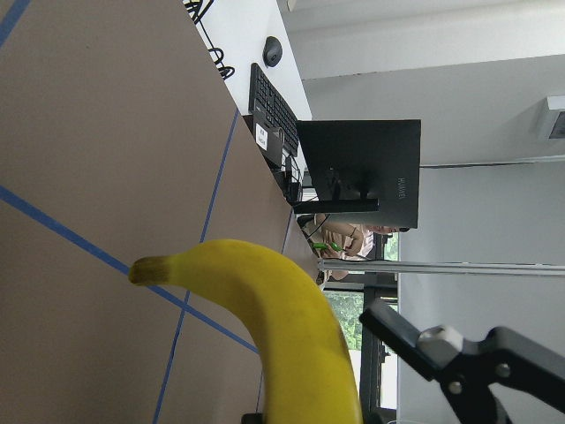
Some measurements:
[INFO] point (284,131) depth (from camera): 138 centimetres
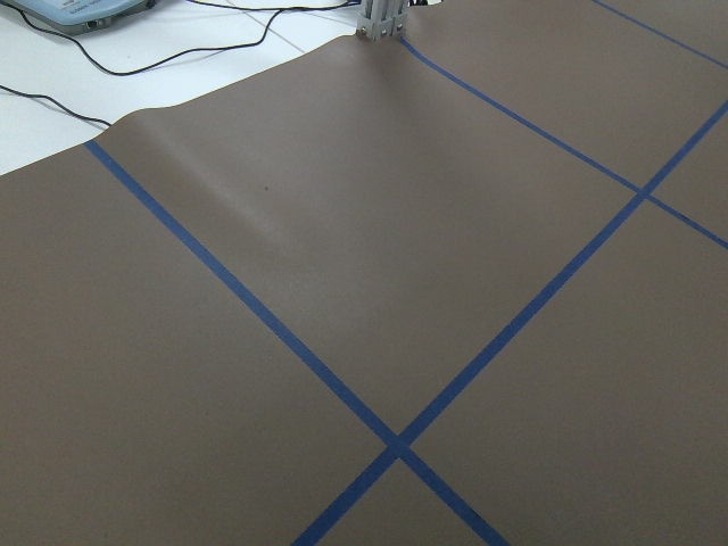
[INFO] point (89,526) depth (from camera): 30 centimetres
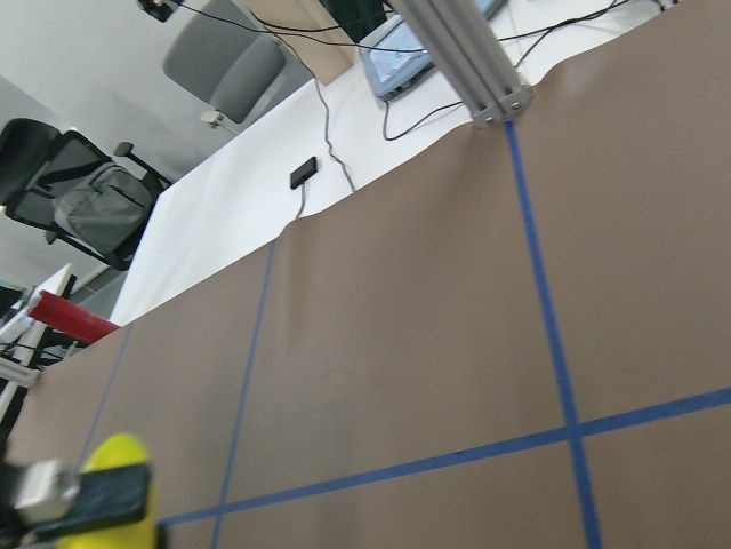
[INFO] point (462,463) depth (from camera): 42 centimetres
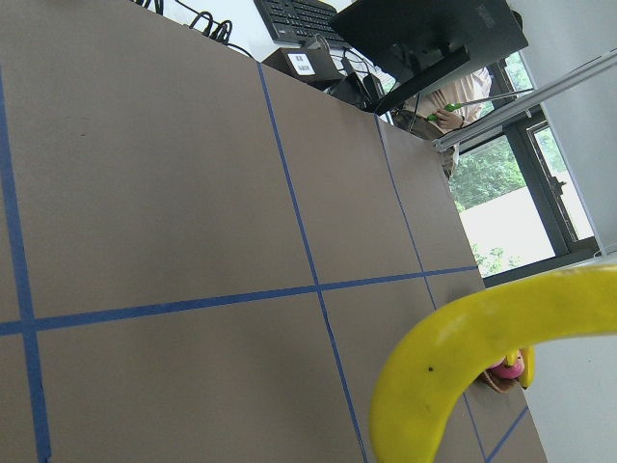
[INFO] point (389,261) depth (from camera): 88 centimetres
